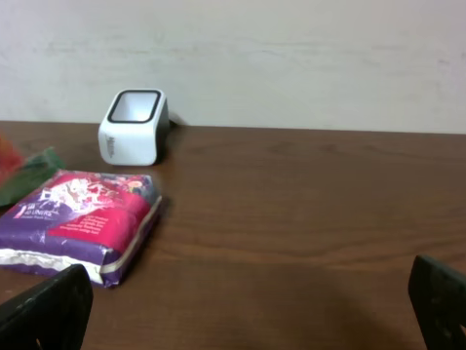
If I wanted my jaws lined up with the scanner, how far would I slide sideways? -> left 6.5 inches
Tell me the sideways offset of the red-and-purple package relative to the end effector. -> left 6.3 inches
Along the approach axis, how far is the red-and-purple package ahead of the jaws? -> 6.7 inches
